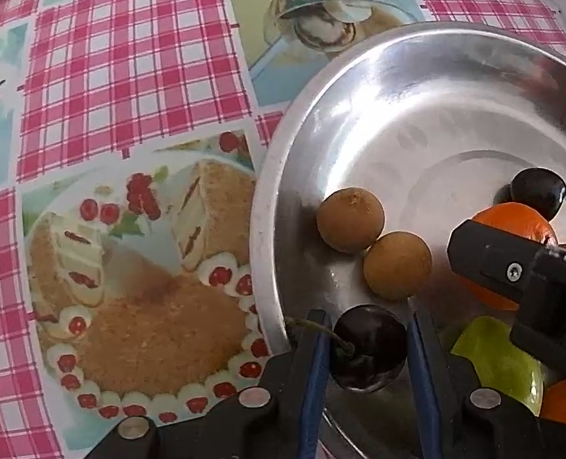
depth difference (the spot at (93,416) farther than the cherry at (368,356)): 24 mm
farther one between the bowl at (286,174) and the checked tablecloth at (128,69): the checked tablecloth
the spot at (534,187) camera distance: 159 mm
distance from camera to the spot at (295,153): 146 mm
estimated depth of the spot at (430,236): 170 mm
the spot at (72,25) behind the spot at (71,384) (depth): 56 mm
